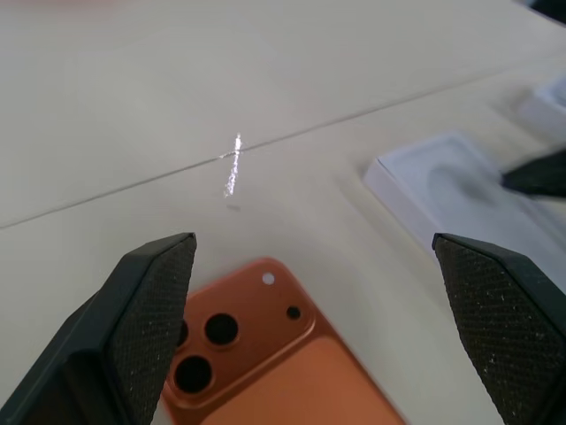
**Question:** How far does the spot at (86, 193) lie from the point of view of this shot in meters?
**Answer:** 0.181

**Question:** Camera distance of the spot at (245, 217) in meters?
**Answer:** 0.193

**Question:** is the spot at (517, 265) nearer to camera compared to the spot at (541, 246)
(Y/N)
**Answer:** Y

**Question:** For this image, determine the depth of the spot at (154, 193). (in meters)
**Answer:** 0.192

